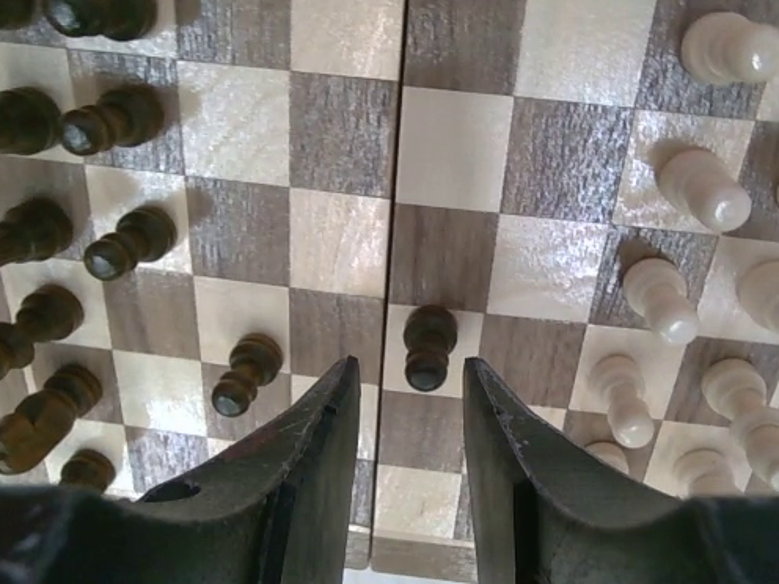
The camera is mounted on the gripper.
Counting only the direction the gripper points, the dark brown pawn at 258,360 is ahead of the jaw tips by 0.02 metres.
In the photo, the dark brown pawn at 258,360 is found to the left of the gripper.
